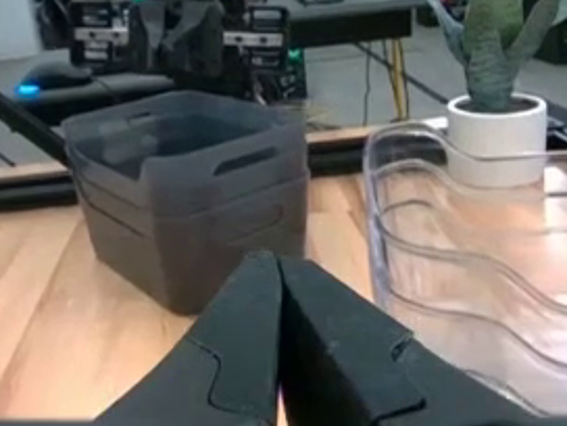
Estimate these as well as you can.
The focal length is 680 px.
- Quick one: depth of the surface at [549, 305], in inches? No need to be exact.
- about 18 in
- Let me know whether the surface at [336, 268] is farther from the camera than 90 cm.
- no
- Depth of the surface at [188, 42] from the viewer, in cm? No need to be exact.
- about 51 cm
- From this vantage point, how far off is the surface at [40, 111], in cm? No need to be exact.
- about 102 cm
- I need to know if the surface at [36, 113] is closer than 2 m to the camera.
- yes
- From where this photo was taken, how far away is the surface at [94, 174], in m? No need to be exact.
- about 0.53 m
